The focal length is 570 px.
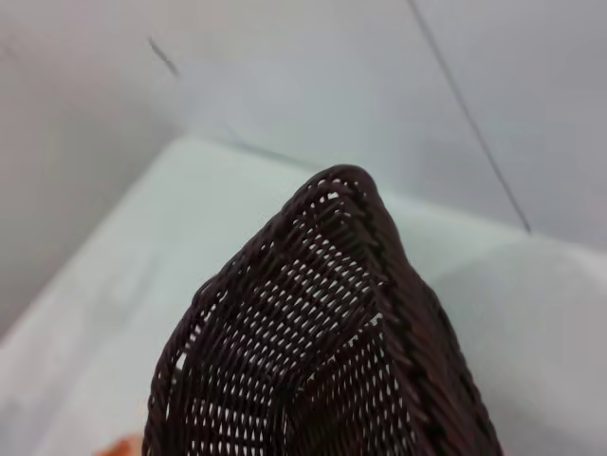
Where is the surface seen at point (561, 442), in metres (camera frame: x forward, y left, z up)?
(0.337, -0.147, -0.124)

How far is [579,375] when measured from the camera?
353 mm

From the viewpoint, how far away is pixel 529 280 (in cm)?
40.8

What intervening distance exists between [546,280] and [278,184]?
13.00 inches

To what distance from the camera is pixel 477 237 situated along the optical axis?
456 millimetres

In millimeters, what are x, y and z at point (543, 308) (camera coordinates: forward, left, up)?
(391, -158, -53)

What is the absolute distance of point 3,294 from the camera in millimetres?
920

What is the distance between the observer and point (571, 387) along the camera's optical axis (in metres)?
0.35

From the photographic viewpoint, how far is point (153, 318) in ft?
2.08

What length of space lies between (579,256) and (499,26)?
19.1cm

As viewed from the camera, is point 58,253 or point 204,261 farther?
point 58,253

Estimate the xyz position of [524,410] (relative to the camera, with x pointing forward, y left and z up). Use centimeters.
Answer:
(36.0, -13.3, -11.2)

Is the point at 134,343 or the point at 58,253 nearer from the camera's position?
the point at 134,343

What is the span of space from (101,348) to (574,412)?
19.45 inches

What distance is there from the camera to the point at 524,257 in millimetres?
421

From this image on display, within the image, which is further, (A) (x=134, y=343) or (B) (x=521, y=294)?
(A) (x=134, y=343)

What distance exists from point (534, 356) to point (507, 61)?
0.19 metres

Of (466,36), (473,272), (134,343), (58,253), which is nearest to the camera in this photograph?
(466,36)

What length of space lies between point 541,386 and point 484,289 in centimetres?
8.4

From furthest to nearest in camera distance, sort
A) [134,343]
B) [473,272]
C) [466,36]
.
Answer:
[134,343] → [473,272] → [466,36]

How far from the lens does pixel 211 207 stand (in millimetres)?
699

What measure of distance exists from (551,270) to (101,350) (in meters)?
0.48

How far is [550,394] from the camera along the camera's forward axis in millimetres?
357
